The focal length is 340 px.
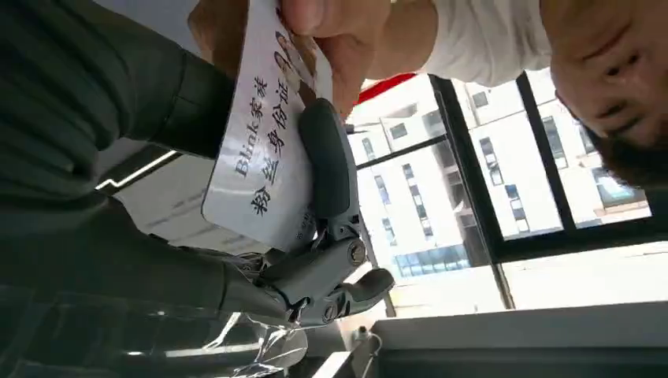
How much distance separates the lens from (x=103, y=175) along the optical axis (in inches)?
177.61

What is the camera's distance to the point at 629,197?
260.5cm

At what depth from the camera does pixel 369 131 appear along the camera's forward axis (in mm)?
3817
